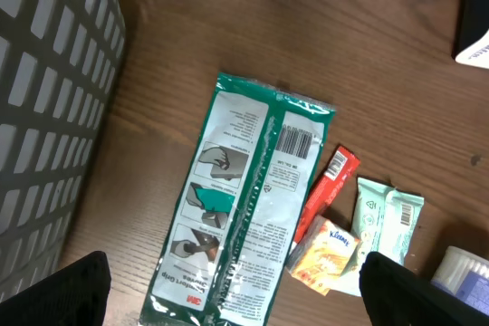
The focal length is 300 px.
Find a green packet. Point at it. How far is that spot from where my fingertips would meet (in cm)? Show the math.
Where the fingertips would meet: pixel (231, 267), depth ≈ 9.5 cm
Green packet: pixel (215, 283), depth ≈ 31.9 cm
Ahead = object depth - fingertip depth = 31.9 - 9.5 = 22.4 cm
Right of the fingertips ≈ -2.0 cm
Down from the fingertips ≈ 9.7 cm
Total distance = √(ahead² + right² + down²) = √(22.4² + (-2.0)² + 9.7²) = 24.5 cm
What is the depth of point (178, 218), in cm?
32.0
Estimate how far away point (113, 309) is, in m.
0.330
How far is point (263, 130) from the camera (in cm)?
32.6
